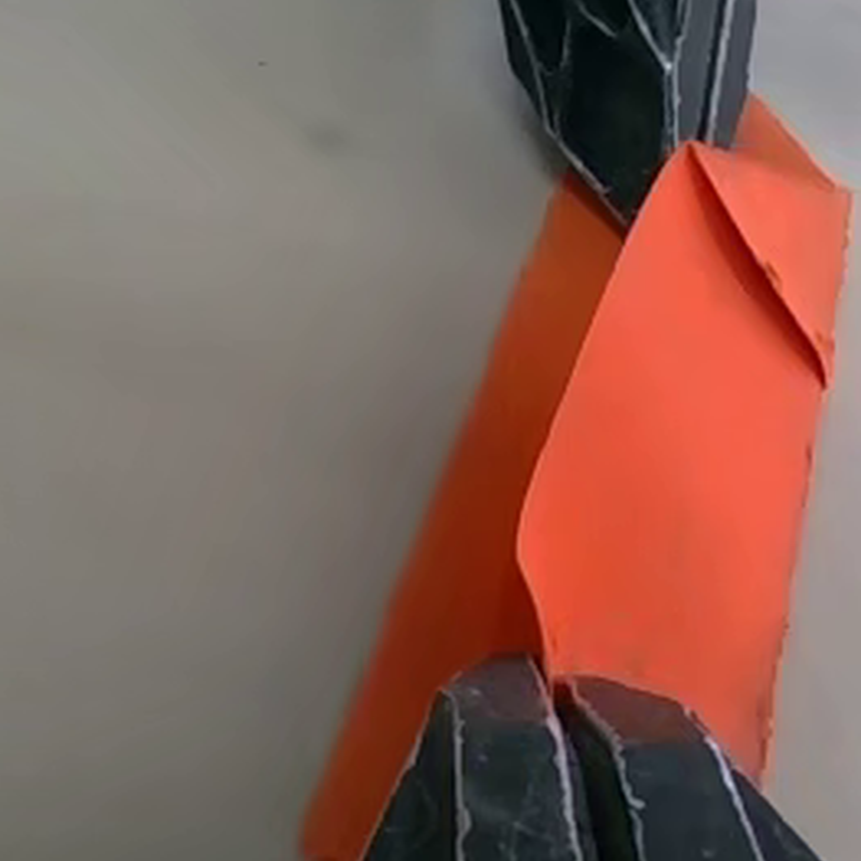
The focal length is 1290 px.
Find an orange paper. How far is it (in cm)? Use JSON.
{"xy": [610, 535], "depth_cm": 11.3}
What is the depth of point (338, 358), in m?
0.129
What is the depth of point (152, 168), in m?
0.132
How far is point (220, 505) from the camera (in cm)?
11.4
